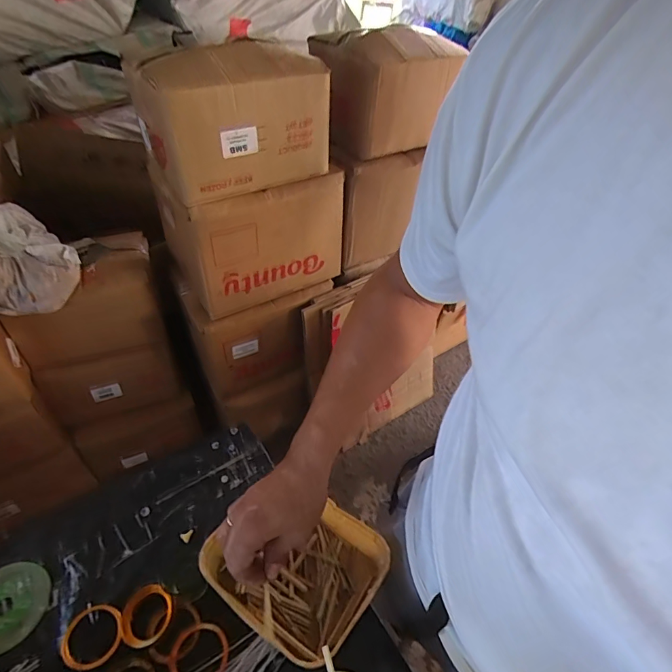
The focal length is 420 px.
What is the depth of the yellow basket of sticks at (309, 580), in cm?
52.2
